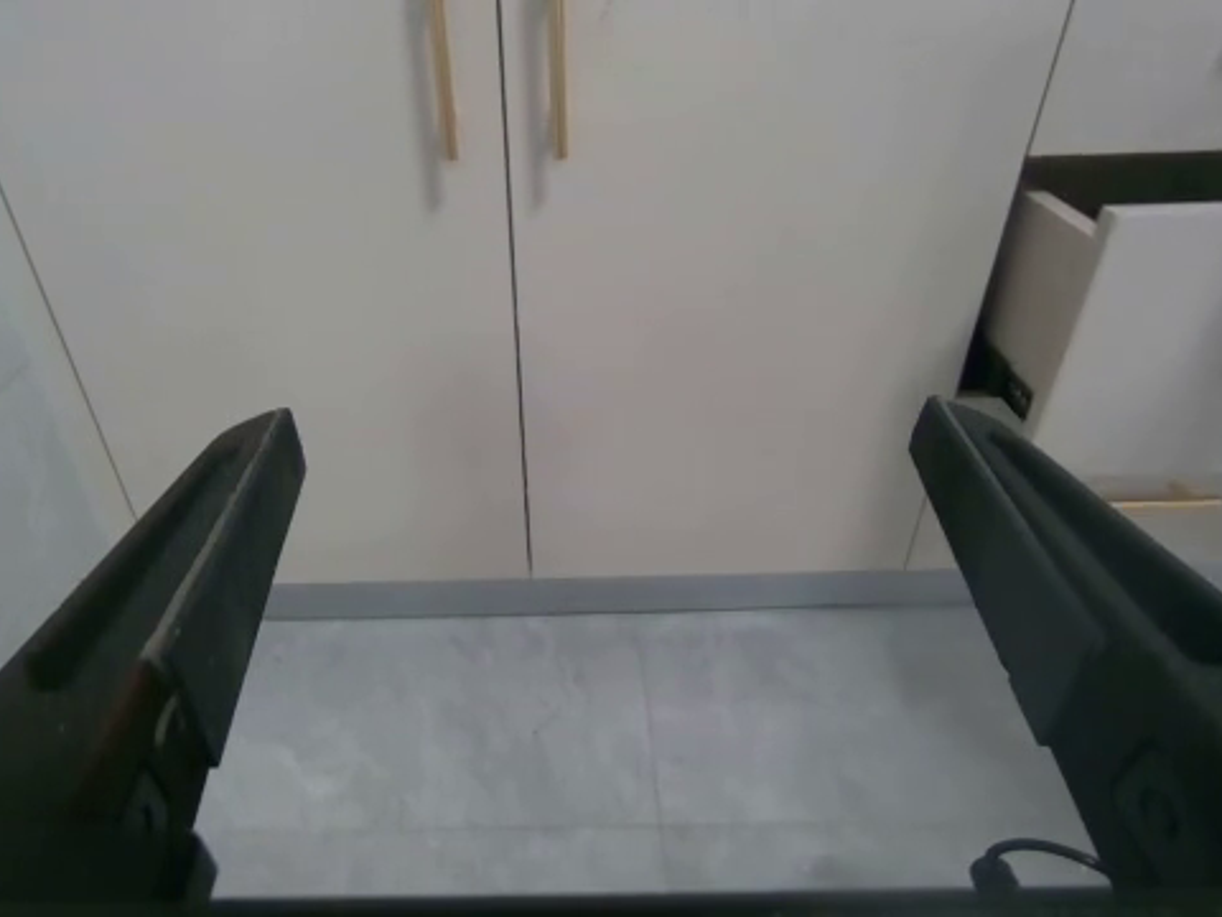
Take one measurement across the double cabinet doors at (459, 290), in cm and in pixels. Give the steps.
Physical size ≈ 80.5 cm
Opposite edges: (47, 290), (981, 290)
Size in pixels = 981 - 47 = 934 px
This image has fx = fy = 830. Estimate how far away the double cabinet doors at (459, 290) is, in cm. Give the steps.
Depth = focal length · physical size / size in pixels = 830 · 80.5 / 934 = 71.5 cm
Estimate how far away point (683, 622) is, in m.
1.01
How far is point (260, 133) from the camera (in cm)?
63.2
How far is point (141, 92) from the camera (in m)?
0.61
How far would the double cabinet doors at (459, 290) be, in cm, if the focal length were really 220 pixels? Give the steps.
Depth = focal length · physical size / size in pixels = 220 · 80.5 / 934 = 19.0 cm
